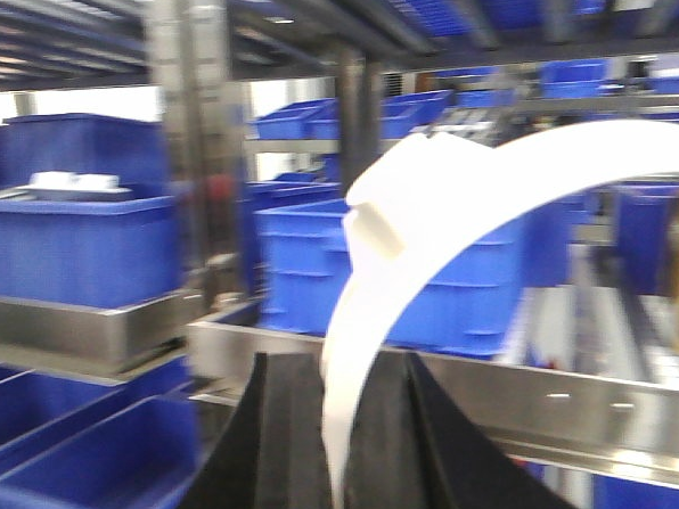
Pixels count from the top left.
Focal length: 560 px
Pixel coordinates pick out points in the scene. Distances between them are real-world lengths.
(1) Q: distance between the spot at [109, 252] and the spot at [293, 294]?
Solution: Approximately 27.4 cm.
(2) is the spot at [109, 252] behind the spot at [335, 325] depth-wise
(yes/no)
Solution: Yes.
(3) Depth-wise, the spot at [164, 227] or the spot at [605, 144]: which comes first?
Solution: The spot at [605, 144].
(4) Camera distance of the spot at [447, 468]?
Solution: Approximately 7.9 cm.
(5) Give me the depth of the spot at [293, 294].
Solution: Approximately 77.5 cm.
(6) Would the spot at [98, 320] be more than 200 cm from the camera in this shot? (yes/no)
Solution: No.
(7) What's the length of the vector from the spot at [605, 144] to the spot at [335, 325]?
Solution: Approximately 6.5 cm.
